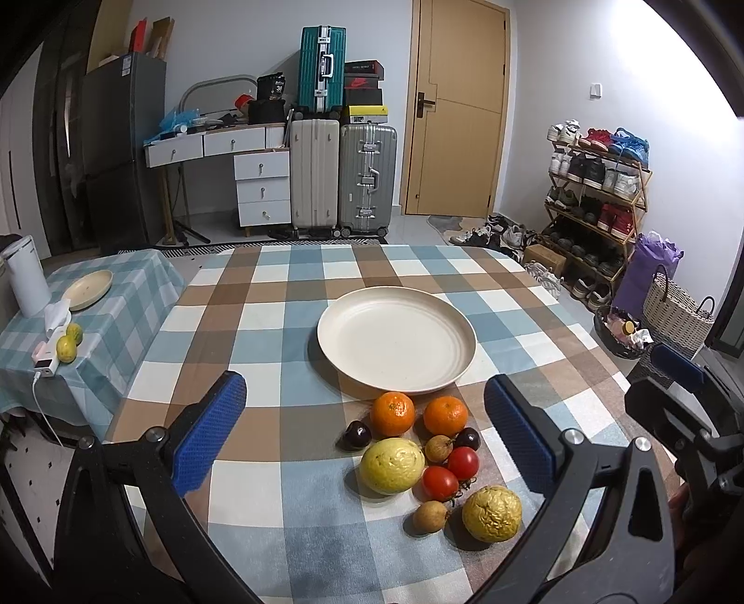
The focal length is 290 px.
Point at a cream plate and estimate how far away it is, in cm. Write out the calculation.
Location: (395, 346)
Opposite edges: (316, 332), (476, 347)
Apparent size = sqrt((476 - 316)^2 + (347 - 332)^2) = 161 px
True size: about 19.9 cm
Distance from the camera = focal length * true size / apparent size = 290 * 19.9 / 161 = 35.8 cm
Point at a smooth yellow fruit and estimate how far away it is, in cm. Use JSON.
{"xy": [392, 466], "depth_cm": 18.1}
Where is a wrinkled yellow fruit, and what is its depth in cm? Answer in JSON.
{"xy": [491, 506], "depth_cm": 14.7}
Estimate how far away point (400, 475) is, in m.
0.18
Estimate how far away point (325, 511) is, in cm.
18.0
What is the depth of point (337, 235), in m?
1.87
